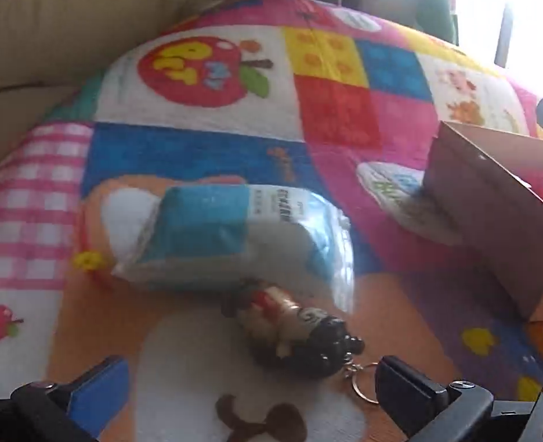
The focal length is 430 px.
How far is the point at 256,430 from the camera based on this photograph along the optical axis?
0.160 meters

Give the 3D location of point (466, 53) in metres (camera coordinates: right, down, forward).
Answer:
(0.330, -0.288, 0.645)

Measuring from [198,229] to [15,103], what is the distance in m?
0.875

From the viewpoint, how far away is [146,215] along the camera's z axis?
292 millimetres

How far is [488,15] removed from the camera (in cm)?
253.1

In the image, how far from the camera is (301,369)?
184mm

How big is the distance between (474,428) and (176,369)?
141 mm

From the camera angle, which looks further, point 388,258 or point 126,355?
point 388,258

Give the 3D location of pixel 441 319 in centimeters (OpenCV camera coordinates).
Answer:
(10.1, 5.6, 23.7)

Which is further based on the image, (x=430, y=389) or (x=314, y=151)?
(x=314, y=151)

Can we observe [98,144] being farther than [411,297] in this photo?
Yes

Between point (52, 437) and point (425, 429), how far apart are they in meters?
0.074

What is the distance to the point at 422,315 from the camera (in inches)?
9.42

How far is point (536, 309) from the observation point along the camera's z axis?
232 millimetres

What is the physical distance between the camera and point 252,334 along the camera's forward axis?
19.7 centimetres

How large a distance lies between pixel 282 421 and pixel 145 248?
109 mm

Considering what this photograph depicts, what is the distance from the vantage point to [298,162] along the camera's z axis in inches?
15.55

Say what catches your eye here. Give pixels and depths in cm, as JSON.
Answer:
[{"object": "cardboard box", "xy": [539, 243], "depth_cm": 23.5}, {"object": "small doll keychain", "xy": [296, 330], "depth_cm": 18.4}]
